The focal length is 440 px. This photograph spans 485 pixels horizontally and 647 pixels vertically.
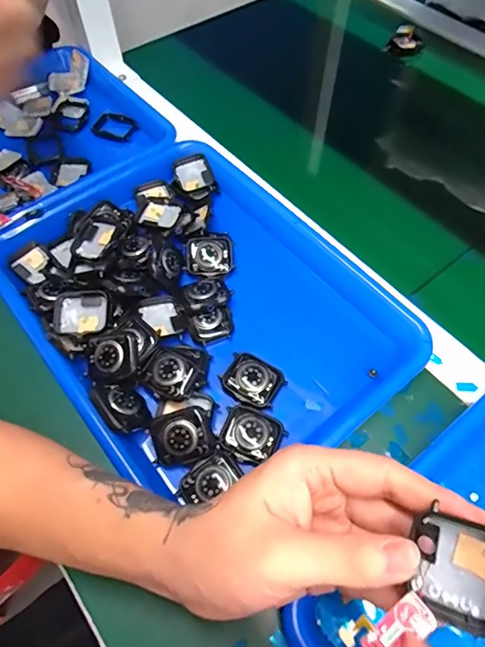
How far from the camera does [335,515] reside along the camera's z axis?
8.60 inches

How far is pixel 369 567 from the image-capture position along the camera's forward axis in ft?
0.602

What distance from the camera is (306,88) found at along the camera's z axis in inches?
33.12

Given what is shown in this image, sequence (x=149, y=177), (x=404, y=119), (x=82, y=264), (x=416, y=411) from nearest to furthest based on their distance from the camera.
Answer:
(x=416, y=411) < (x=82, y=264) < (x=149, y=177) < (x=404, y=119)

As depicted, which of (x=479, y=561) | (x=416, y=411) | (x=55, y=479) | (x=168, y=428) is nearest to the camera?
(x=479, y=561)

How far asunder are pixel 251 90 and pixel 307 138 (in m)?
0.164

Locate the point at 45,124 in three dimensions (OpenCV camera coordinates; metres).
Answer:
(-0.227, -0.228, 0.509)

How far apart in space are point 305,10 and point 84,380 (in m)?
0.711

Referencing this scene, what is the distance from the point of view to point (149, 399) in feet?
1.151

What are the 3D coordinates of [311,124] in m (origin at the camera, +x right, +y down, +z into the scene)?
(0.141, -0.405, 0.900)

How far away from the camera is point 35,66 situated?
537 millimetres

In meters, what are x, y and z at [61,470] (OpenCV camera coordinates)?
(-0.107, 0.087, 0.261)

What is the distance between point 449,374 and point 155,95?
0.505 m

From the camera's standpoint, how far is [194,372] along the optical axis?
0.337 m

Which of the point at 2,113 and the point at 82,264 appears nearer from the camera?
the point at 82,264

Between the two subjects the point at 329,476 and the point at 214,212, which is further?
the point at 214,212

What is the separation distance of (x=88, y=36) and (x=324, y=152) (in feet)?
1.766

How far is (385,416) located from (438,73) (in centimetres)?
52.3

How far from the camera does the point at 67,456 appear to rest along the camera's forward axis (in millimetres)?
271

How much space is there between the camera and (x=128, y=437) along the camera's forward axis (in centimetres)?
32.1

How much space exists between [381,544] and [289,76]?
826 mm

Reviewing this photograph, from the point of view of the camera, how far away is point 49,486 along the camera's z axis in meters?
0.255

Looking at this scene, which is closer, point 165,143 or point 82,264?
point 82,264
